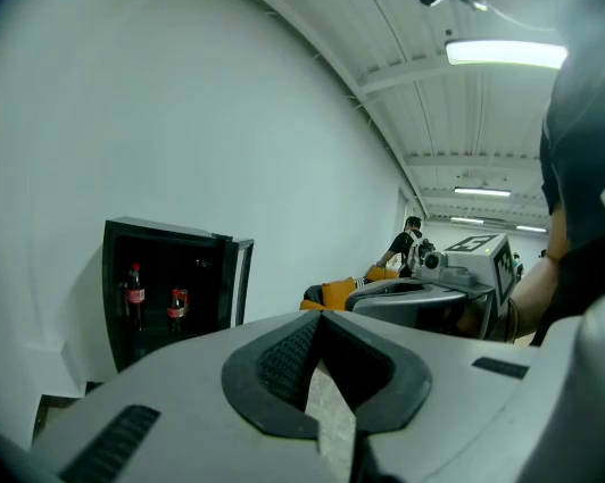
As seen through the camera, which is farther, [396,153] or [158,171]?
[396,153]

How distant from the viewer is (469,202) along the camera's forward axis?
3.197 metres

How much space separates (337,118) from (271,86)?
2.484 feet

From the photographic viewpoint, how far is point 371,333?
0.077 metres

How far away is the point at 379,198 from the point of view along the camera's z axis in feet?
7.557

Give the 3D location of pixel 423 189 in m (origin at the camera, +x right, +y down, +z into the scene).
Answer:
(3.129, -1.331, 3.714)

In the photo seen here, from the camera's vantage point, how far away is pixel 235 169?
2.986 feet

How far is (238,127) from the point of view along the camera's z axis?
855 mm

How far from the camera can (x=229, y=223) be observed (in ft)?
3.121

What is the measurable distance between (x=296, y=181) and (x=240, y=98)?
0.670 meters

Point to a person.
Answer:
(406,241)

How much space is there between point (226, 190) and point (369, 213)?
1794 millimetres

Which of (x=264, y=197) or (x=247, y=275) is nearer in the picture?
(x=247, y=275)

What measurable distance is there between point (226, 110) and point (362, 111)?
1665 mm

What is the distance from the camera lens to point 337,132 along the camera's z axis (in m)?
1.438

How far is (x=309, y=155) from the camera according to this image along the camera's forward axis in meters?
1.265

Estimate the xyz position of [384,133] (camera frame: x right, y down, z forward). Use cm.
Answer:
(109.1, -144.2, 188.8)

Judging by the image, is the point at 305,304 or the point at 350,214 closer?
the point at 305,304
